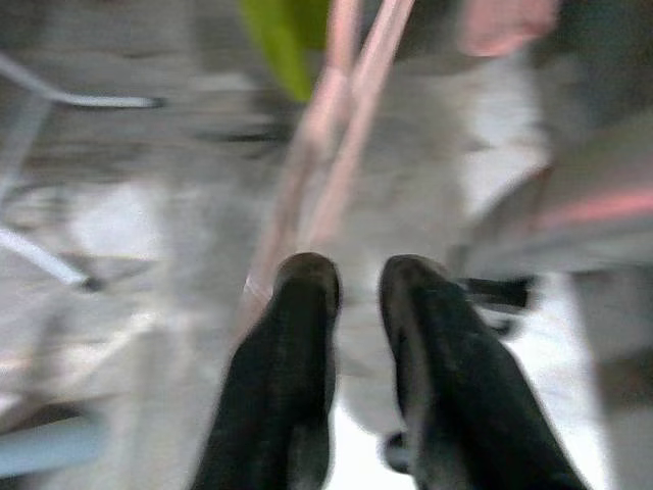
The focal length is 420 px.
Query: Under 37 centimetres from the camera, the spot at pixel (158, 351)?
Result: No
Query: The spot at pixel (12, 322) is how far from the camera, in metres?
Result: The spot at pixel (12, 322) sits about 0.908 metres away.
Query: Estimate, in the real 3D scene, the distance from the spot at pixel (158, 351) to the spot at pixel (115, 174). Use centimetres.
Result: Somewhere around 43.9 centimetres.
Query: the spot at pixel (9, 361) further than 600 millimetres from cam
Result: Yes
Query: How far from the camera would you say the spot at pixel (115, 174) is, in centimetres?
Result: Roughly 98.7 centimetres from the viewpoint.
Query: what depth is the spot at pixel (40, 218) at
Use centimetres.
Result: I'd estimate 97.1 centimetres.
